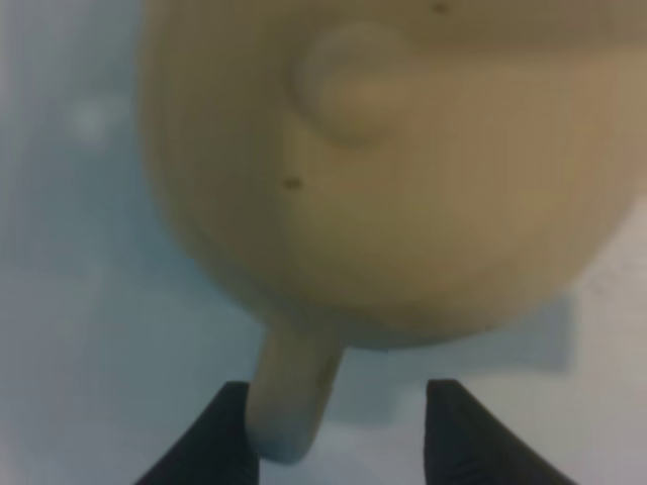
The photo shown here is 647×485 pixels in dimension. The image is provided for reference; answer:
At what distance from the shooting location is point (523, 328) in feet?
0.546

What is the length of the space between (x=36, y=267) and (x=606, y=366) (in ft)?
0.562

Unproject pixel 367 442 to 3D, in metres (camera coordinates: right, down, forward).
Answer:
(0.013, 0.060, 0.184)

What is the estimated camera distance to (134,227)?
0.185 metres

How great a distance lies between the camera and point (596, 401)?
0.166 metres

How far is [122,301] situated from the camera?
0.193m

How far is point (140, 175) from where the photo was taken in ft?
0.590

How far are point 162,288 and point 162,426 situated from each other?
47 mm

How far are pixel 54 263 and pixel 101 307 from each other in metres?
0.021

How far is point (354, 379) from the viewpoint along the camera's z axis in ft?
0.588

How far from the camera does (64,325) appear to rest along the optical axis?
201mm

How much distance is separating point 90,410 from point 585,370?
15.4cm

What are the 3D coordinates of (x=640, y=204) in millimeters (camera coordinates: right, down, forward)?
(79, -9, 154)

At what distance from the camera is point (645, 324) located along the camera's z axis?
0.160 meters

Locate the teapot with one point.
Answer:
(403, 182)
